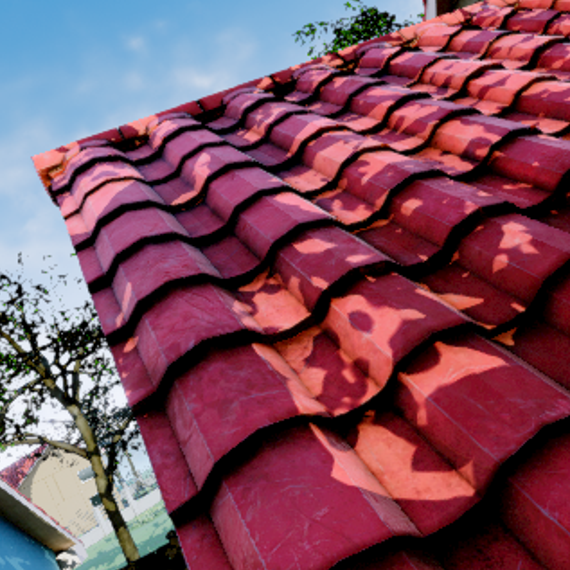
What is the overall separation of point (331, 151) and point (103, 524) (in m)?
49.5

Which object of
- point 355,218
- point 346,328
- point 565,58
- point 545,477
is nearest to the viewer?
point 545,477

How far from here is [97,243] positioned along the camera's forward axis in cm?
276

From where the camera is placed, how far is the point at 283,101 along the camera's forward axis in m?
3.76

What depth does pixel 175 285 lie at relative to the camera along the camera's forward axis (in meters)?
2.17

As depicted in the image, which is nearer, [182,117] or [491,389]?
[491,389]

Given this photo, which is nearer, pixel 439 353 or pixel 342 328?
pixel 439 353

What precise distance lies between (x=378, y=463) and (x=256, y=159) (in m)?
2.11

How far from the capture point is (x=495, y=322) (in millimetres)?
1714

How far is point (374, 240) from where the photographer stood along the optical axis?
89.5 inches

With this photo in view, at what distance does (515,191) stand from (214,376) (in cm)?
146

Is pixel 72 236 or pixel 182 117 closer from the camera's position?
pixel 72 236

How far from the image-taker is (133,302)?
2.17 metres

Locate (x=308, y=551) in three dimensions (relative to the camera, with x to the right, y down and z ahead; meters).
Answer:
(0.05, 0.55, 1.20)

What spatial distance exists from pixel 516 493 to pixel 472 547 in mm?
153

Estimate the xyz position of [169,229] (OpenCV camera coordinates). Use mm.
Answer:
(-491, -245, 2558)

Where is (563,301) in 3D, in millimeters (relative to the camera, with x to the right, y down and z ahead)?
(841, 48, 1665)

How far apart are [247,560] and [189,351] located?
0.70 m

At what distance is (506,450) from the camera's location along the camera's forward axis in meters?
1.28

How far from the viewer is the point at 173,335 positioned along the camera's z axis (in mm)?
1924

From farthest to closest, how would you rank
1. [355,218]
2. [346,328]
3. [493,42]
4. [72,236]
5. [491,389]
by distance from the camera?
[493,42] > [72,236] > [355,218] > [346,328] > [491,389]

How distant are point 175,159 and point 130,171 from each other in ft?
0.85

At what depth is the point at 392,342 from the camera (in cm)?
165
